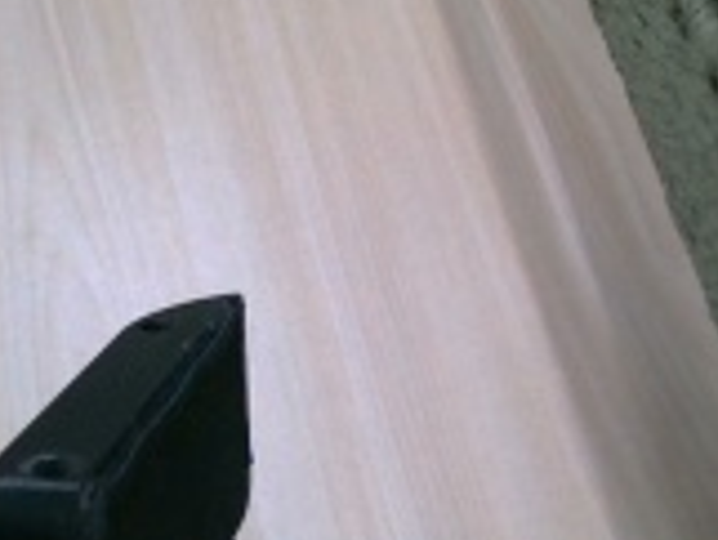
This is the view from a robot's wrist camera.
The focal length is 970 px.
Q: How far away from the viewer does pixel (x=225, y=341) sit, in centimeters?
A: 9.3 cm
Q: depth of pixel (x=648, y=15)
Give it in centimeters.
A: 22.8 cm
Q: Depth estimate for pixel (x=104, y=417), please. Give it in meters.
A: 0.077 m
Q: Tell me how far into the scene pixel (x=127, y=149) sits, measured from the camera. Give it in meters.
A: 0.297 m
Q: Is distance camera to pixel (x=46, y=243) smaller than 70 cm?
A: yes
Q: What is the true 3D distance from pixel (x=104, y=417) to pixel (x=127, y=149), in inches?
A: 9.1 in
